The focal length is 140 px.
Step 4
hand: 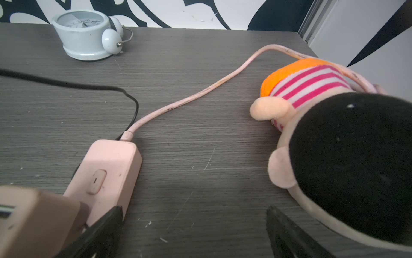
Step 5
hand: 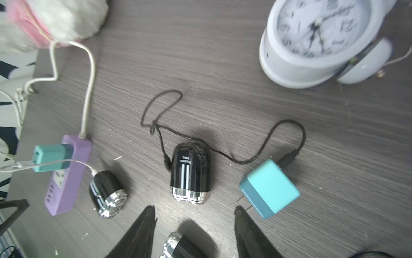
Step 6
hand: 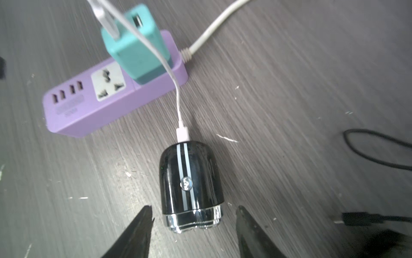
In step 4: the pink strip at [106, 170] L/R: left
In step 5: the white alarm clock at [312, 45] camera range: 4.9 inches
